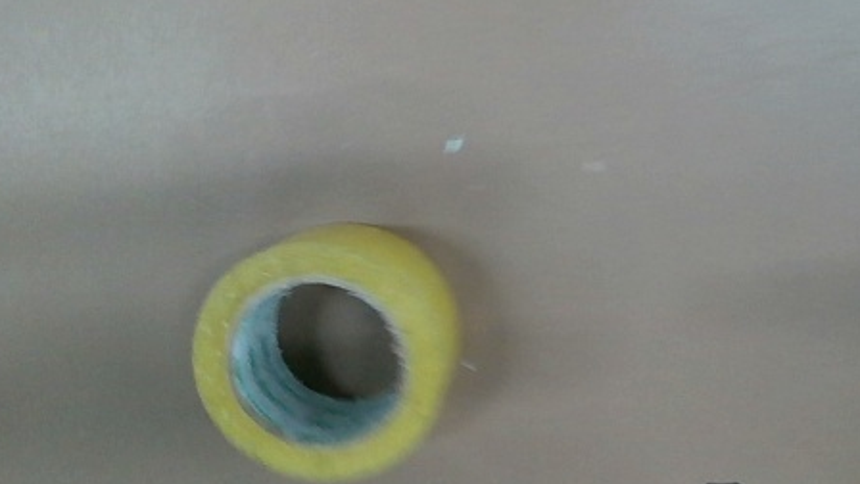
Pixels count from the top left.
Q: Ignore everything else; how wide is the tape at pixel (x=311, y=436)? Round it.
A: 4 inches
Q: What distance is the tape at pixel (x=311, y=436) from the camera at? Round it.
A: 13 inches
